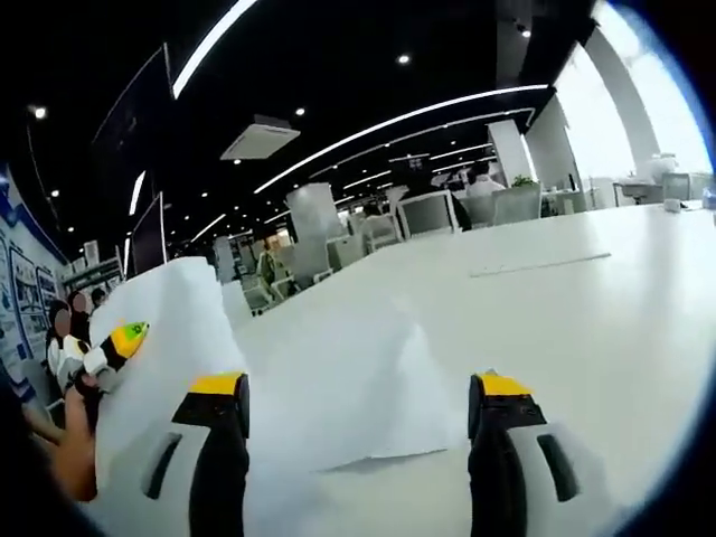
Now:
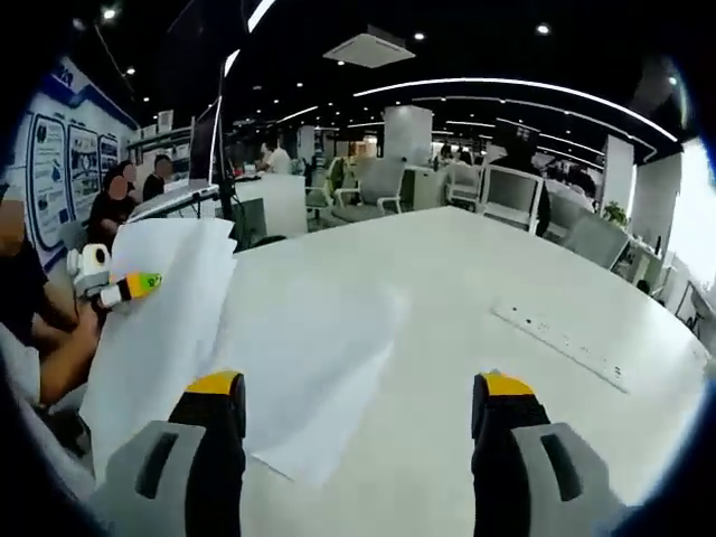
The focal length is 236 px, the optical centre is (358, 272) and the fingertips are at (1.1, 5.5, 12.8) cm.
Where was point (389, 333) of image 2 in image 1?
[408, 320]
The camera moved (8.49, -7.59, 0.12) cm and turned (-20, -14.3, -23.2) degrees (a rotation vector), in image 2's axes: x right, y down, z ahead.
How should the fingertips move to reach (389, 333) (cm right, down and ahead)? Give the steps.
In image 1: (408, 320)
Lens distortion: small
With the camera's turn undone = (408, 320) rotated by (20, 14.3, 23.2) degrees = (463, 268)
Disparity in x = 463 - 389 = 74 px
Pixels from centre = 463 - 358 = 105 px
Depth = (focal length * move right - pixels from centre * move ahead) / disparity = (236 * 8.49 - 105 * 0.12) / 74 = (2003.64 - 12.6) / 74 = 1991.04 / 74 = 26.9 cm
Right of the camera: about 3.6 cm
Down from the camera: about 7.2 cm
Offset = (right, down, depth) - fingertips = (3.6, 7.2, 26.9) - (1.1, 5.5, 12.8) = (2.5, 1.7, 14.1) cm
Between the fingers? no
